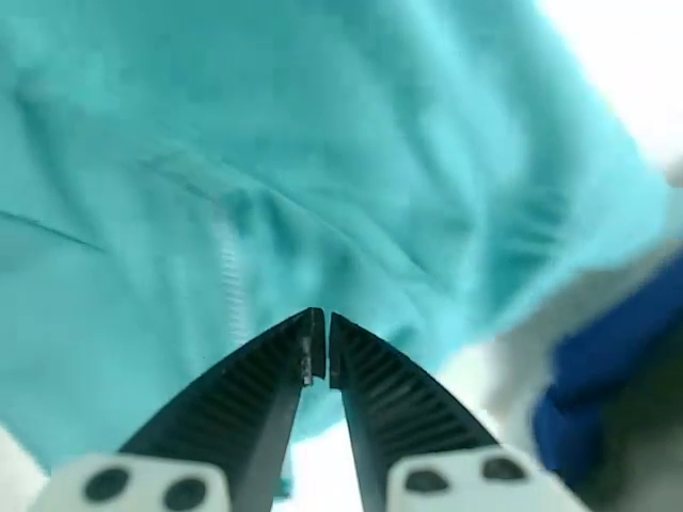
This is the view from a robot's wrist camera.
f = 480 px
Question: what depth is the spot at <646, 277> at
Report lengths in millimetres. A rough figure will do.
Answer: 164 millimetres

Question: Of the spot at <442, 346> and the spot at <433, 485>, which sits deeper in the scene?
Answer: The spot at <442, 346>

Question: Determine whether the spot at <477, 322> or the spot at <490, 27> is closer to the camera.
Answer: The spot at <490, 27>

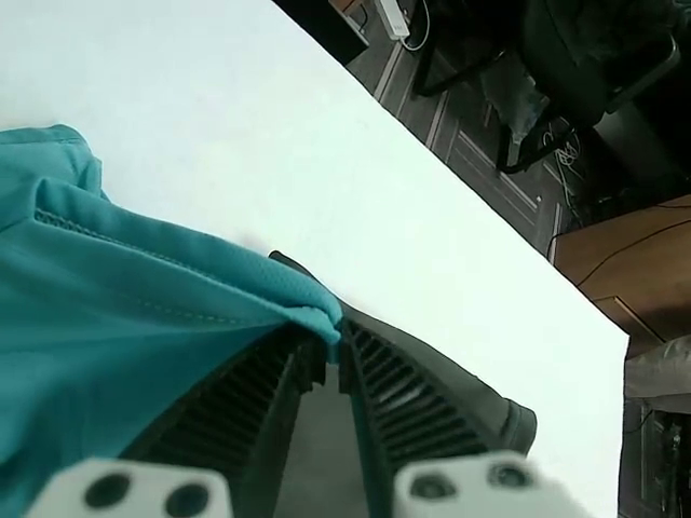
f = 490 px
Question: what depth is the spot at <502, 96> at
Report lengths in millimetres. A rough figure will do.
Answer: 1823 millimetres

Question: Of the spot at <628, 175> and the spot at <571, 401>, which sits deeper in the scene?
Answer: The spot at <628, 175>

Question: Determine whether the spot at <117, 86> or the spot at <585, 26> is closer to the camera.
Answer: The spot at <117, 86>

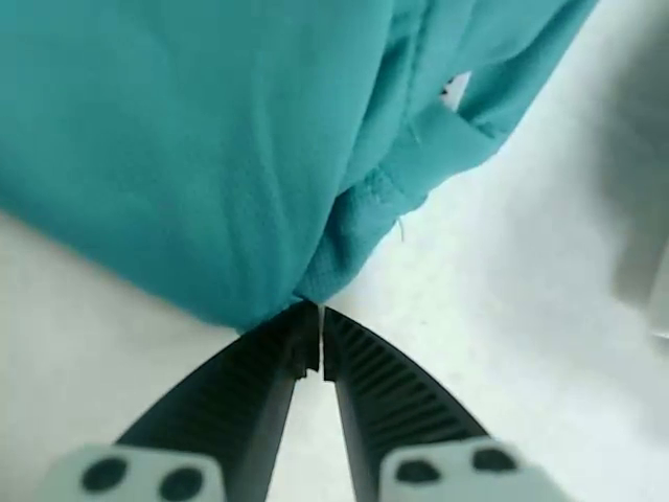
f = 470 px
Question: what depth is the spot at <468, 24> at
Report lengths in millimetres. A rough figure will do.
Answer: 104 millimetres

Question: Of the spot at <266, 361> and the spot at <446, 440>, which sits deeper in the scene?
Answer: The spot at <266, 361>

